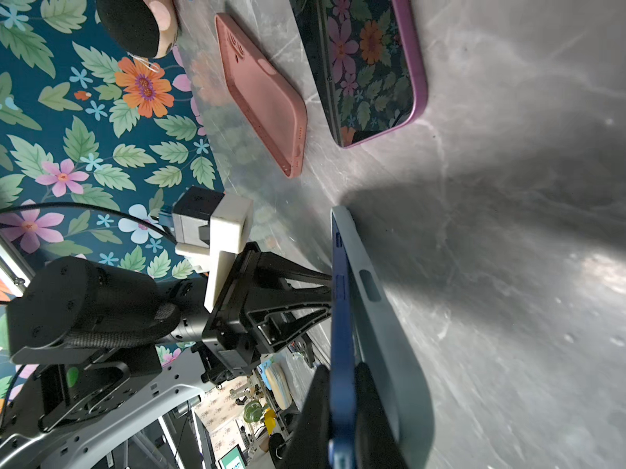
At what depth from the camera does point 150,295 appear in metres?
0.242

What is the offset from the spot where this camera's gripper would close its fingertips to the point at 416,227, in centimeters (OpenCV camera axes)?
(4.8, -5.2, 4.3)

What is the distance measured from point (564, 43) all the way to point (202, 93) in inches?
20.20

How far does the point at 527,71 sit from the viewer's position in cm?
7.3

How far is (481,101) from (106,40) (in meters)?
0.691

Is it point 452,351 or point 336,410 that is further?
point 452,351

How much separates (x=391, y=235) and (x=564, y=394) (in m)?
0.101

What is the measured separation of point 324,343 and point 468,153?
0.333 metres

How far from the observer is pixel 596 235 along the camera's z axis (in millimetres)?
73

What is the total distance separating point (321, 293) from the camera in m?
0.243

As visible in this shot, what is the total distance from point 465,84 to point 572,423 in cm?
13.8

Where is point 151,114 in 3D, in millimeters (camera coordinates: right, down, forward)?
(-343, -243, 596)

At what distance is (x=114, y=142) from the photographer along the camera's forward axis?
58.7 cm

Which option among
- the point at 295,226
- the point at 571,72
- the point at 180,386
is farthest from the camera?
the point at 180,386

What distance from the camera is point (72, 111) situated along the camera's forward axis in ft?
1.778

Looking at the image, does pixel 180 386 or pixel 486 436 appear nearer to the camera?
pixel 486 436

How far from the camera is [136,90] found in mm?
572

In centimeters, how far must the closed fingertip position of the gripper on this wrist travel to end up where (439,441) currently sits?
17.3

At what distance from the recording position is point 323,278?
249mm

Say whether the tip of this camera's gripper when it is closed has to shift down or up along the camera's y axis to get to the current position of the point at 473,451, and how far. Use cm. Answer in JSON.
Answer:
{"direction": "down", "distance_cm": 8.7}

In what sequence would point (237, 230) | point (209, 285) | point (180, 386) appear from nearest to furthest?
point (237, 230)
point (209, 285)
point (180, 386)

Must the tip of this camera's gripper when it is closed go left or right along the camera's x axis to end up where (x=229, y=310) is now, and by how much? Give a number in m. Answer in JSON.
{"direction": "left", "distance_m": 0.074}

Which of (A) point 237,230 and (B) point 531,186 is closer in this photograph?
(B) point 531,186

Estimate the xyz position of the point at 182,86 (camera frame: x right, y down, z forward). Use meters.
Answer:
(-0.282, -0.304, 0.599)

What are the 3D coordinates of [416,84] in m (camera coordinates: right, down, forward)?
(0.043, -0.057, 0.102)

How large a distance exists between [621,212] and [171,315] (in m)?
0.283

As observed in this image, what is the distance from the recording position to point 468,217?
10.9 centimetres
